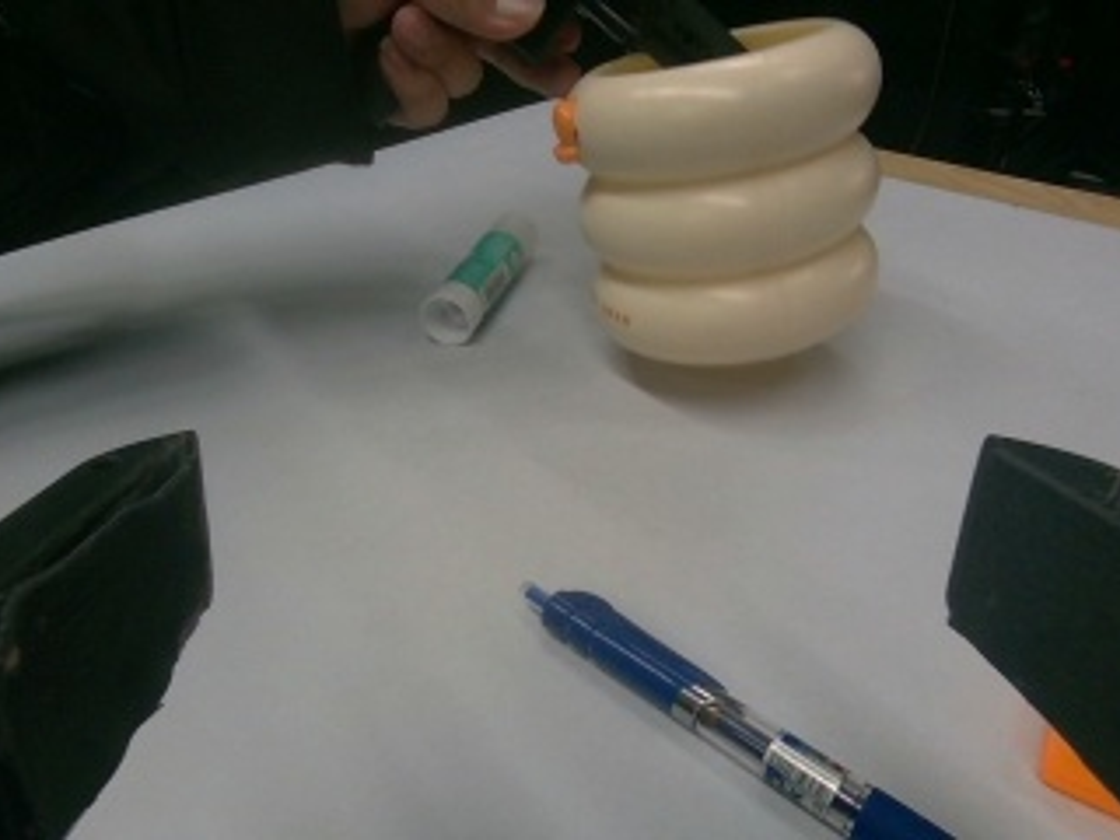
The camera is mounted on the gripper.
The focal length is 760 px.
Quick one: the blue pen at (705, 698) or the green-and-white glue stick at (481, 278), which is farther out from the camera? green-and-white glue stick
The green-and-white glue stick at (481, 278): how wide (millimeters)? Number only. 26
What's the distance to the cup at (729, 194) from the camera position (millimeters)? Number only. 231
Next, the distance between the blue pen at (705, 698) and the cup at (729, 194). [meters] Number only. 0.146
